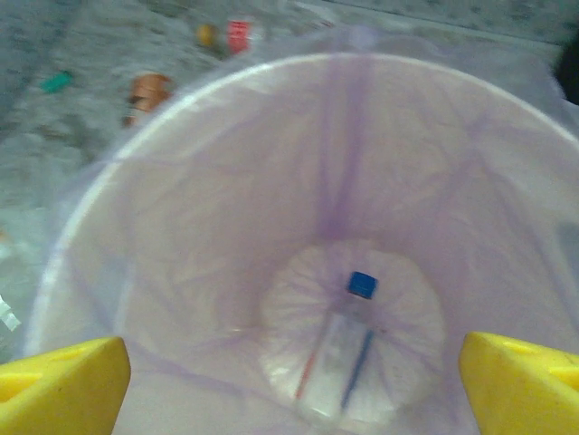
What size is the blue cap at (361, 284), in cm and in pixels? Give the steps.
Physical size ≈ 2.8 cm
Edges: (350, 280), (375, 289)
Apparent size = √((375 − 350)² + (289 − 280)²) = 27 px
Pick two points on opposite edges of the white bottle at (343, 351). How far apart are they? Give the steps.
Physical size ≈ 5.8 cm
Edges: (317, 340), (365, 360)
Apparent size = √((365 − 317)² + (360 − 340)²) = 52 px
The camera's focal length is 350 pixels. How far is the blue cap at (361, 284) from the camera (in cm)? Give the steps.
Distance = focal length × physical size ÷ apparent size = 350 × 2.8 ÷ 27 = 36.3 cm
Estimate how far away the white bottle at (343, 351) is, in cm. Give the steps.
Distance = focal length × physical size ÷ apparent size = 350 × 5.8 ÷ 52 = 39.0 cm
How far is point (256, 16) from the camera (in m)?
0.587
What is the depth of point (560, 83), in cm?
40.7
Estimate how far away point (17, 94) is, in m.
0.676
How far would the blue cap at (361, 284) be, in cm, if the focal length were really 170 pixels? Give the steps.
Distance = focal length × physical size ÷ apparent size = 170 × 2.8 ÷ 27 = 17.6 cm
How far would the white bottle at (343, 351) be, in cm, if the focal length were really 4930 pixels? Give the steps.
Distance = focal length × physical size ÷ apparent size = 4930 × 5.8 ÷ 52 = 549.9 cm
